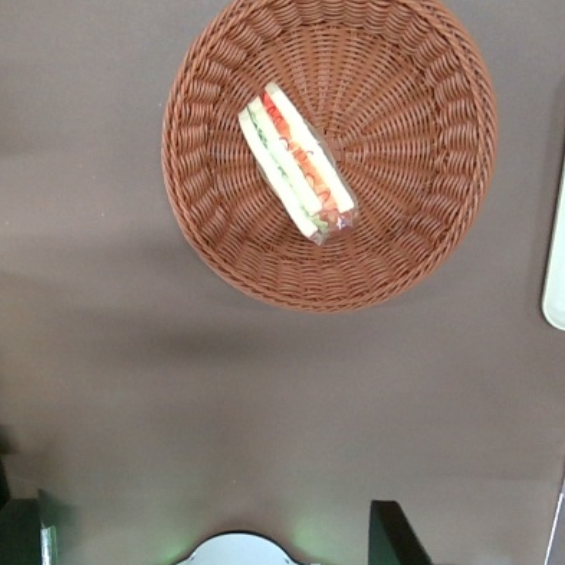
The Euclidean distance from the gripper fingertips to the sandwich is 35.9 cm.
